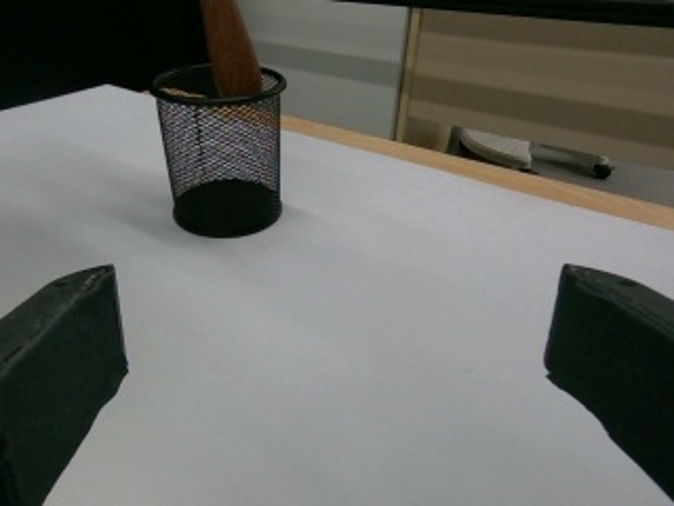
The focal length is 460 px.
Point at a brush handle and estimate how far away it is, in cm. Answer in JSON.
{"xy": [230, 49], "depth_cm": 28.8}
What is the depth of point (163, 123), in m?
0.30
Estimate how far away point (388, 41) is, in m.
1.40
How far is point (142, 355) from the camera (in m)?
0.23
